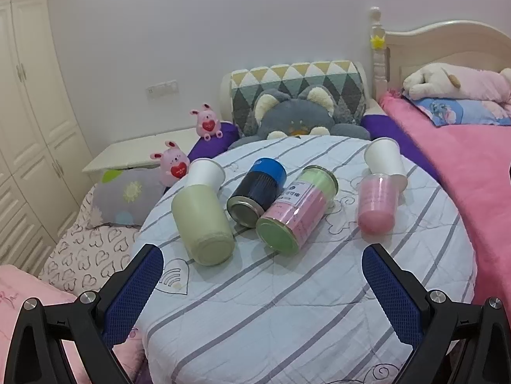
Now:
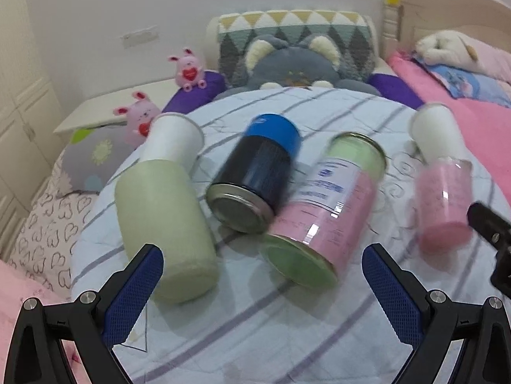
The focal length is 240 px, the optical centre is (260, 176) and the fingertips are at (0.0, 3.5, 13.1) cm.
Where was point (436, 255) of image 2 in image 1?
[374, 237]
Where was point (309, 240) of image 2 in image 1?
[281, 219]
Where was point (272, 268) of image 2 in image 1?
[265, 245]
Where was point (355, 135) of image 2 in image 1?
[317, 167]
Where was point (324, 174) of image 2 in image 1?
[292, 188]
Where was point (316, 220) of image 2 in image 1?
[285, 210]
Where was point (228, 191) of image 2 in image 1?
[240, 199]
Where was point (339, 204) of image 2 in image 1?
[297, 203]
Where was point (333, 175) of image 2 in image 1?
[296, 188]
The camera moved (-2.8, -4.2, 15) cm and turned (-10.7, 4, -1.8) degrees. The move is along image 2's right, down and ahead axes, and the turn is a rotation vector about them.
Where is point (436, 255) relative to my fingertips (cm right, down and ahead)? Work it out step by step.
Match in image 1: (374, 237)
Lens distortion: too large to triangulate
Depth ≈ 16.8 cm
Right of the camera ≈ 16.2 cm
Down from the camera ≈ 7.3 cm
From the fingertips = (right, down, depth) - fingertips = (16.2, 7.3, 16.8) - (0.0, 3.5, 13.1) = (16.2, 3.8, 3.7) cm
Is that point where the fingertips would close? no
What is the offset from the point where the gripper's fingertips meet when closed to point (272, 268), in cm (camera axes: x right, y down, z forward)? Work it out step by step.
Match in image 1: (265, 245)
Lens distortion: small
Without the rotation = (265, 245) rotated by (10.7, -4, 1.8) degrees = (247, 198)
Disparity in y = 198 - 268 = -70 px
Pixels from centre = 198 - 176 = 22 px
Depth = (focal length * move down - pixels from centre * move ahead) / disparity = (240 * (-4.2) - 22 * 15) / (-70) = (-1008 - 330) / (-70) = -1338 / (-70) = 19.1 cm
Right of the camera ≈ 1.0 cm
Down from the camera ≈ 7.7 cm
From the fingertips = (right, down, depth) - fingertips = (1.0, 7.7, 19.1) - (0.0, 3.5, 13.1) = (1.0, 4.2, 6.0) cm
Is that point where the fingertips would close? no
